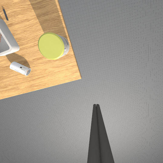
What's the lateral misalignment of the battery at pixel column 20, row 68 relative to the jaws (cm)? Left: 27.5 centimeters.
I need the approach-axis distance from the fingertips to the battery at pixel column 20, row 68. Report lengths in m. 0.243 meters.
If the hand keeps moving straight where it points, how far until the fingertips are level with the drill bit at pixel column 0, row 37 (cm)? 29.4 centimeters.
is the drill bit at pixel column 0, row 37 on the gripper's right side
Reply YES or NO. NO.
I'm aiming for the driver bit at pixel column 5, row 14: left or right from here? Left.
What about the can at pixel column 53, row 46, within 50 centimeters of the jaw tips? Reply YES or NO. YES.
